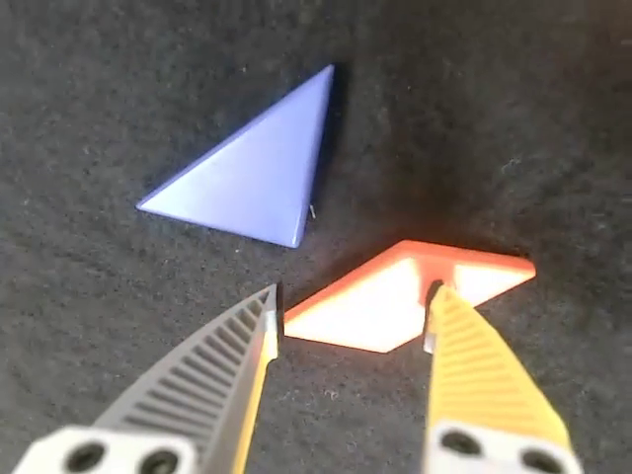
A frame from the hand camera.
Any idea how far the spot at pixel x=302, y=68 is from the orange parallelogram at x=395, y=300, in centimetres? approx 6.9 centimetres
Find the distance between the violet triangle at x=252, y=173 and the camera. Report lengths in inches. 4.9 inches or so.
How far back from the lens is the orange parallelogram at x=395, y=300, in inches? I'd say 5.1 inches.
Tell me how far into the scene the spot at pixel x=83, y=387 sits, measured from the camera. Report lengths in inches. Estimated at 7.3 inches.
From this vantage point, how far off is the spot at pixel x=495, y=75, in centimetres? About 10.6 centimetres from the camera.
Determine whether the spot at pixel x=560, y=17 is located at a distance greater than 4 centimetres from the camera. yes
